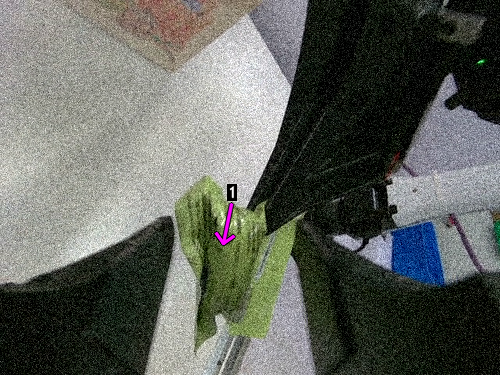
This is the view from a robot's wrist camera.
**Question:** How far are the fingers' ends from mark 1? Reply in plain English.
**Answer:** Mark 1 sits 17 mm from the gripper's fingertips.

